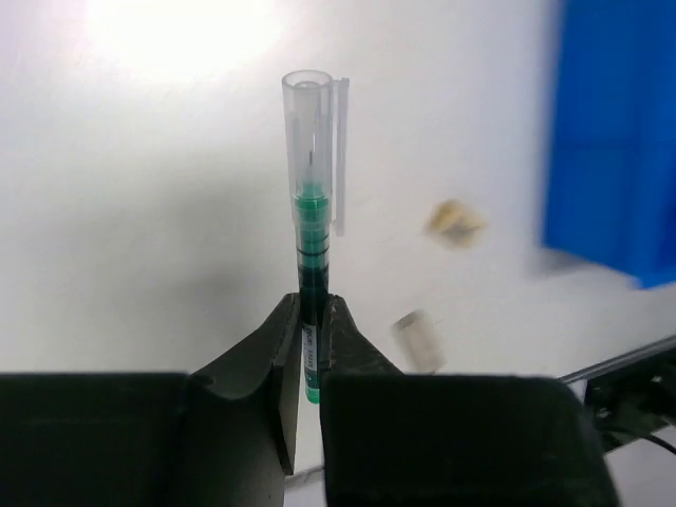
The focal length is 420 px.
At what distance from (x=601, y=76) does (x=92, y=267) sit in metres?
0.330

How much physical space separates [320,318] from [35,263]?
7.14 inches

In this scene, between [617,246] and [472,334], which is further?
[472,334]

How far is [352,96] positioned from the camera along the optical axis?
0.830 ft

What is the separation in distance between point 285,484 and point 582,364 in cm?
41.4

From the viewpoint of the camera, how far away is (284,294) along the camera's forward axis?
279 millimetres

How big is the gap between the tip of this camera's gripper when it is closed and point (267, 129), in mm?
135

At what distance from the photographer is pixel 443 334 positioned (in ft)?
1.098

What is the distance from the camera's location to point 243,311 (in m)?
0.274

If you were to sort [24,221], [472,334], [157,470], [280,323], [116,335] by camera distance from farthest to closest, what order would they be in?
[472,334] → [116,335] → [24,221] → [280,323] → [157,470]

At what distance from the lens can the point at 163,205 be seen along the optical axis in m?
0.238

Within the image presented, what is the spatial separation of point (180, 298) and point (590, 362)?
1.288ft

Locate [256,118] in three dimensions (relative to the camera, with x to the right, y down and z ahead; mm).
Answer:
(-43, -80, 239)

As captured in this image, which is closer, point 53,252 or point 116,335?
point 53,252

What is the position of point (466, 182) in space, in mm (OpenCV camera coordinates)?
(98, -54, 298)

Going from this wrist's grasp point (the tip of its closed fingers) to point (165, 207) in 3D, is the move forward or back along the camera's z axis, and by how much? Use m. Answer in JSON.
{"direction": "forward", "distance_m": 0.089}

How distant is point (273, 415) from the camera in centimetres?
7.1

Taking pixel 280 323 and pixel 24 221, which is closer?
pixel 280 323

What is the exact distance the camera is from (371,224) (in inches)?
11.17

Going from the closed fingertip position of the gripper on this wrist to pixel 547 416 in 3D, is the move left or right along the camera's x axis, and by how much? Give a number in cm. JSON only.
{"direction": "right", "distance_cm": 2.2}

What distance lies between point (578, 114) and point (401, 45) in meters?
0.132

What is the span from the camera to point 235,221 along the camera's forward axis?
0.254 m

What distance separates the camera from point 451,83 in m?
0.271

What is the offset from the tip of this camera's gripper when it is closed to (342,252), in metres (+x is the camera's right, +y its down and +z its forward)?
(0.014, -0.020, 0.134)

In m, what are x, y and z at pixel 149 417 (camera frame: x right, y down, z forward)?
(-0.014, 0.013, 0.032)

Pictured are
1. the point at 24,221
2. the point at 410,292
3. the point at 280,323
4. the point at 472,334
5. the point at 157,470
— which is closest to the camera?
the point at 157,470

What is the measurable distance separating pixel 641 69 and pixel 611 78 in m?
0.020
